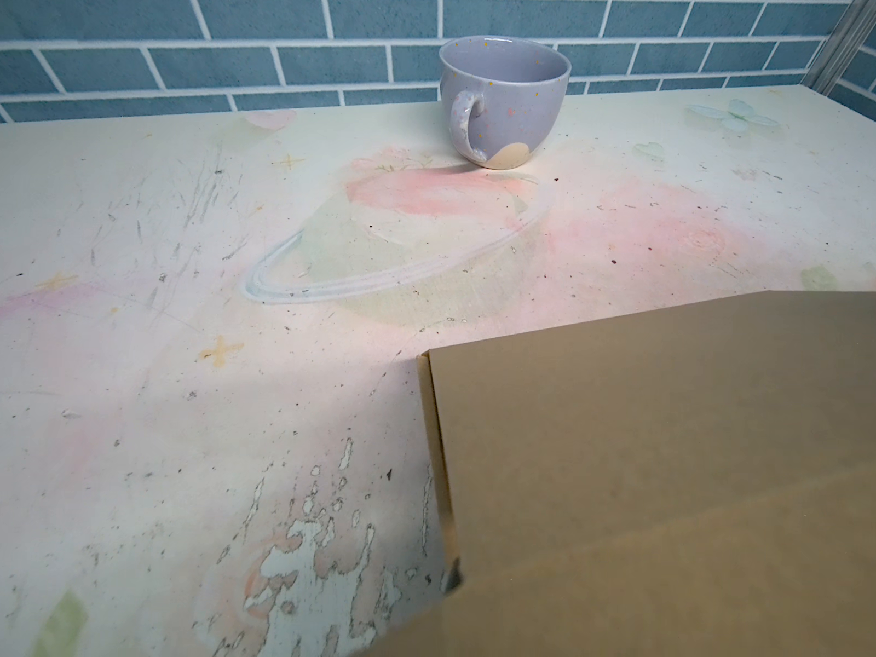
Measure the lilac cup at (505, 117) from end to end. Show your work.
True size ~ 12.6 cm
Endpoints: (505, 37), (505, 168)
Size in the image = 168 - 37 = 131 px
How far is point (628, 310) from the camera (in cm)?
27.0
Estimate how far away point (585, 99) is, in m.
0.502
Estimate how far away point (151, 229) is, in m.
0.291
